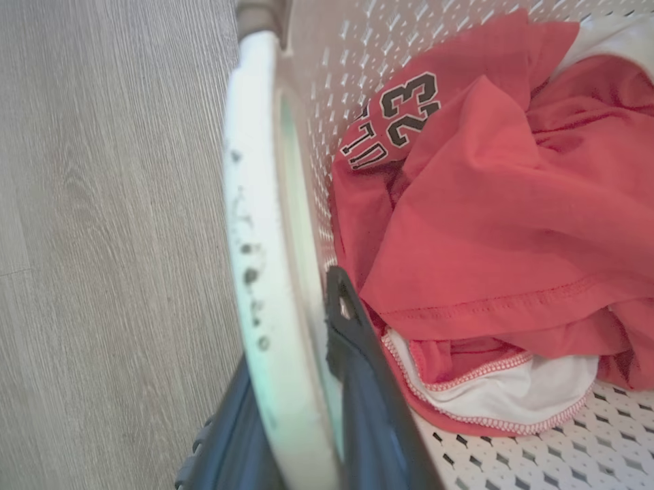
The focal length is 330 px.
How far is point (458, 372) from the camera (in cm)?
15.7
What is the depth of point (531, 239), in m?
0.137
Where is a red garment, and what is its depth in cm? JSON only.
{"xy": [553, 239], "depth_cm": 13.6}
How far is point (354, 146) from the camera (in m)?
0.171
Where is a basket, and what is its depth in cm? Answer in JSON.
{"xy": [650, 439], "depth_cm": 14.3}
